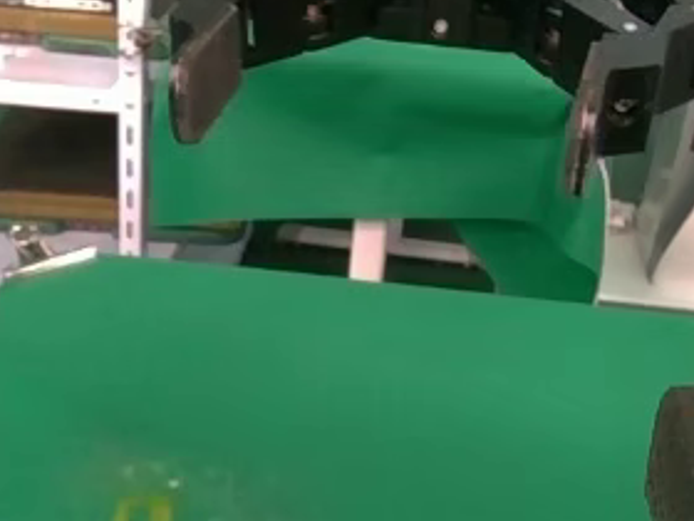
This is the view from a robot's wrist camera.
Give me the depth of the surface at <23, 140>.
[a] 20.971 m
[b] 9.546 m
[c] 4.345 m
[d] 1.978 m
[d] 1.978 m
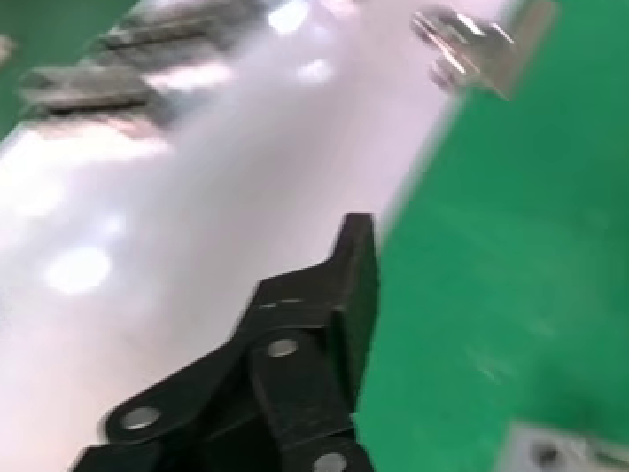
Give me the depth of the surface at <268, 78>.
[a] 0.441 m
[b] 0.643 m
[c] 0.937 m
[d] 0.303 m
[b] 0.643 m
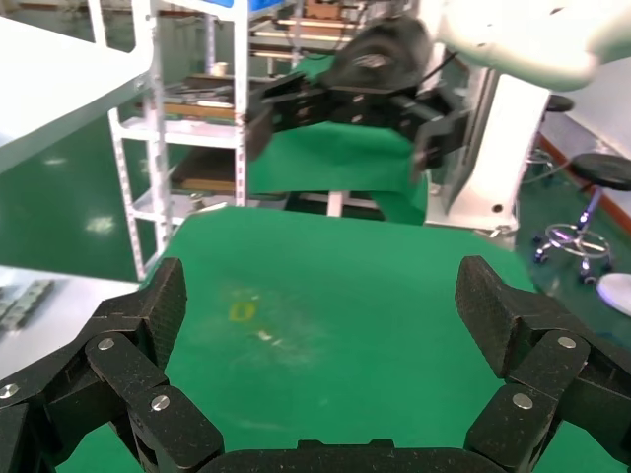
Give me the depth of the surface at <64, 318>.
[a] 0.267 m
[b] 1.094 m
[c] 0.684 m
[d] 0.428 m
[c] 0.684 m
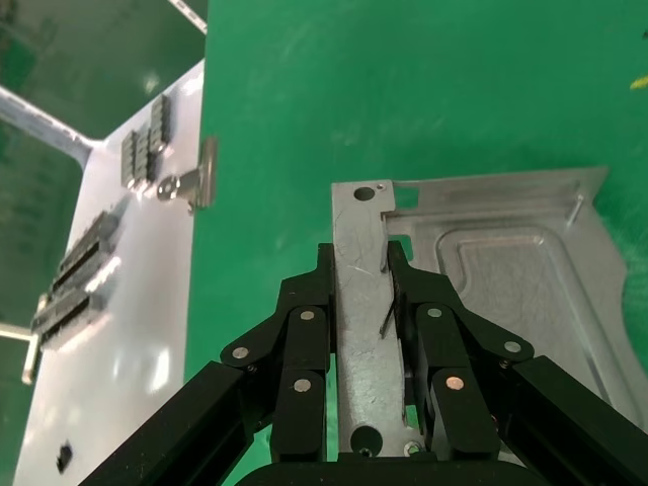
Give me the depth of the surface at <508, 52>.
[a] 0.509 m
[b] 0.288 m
[b] 0.288 m
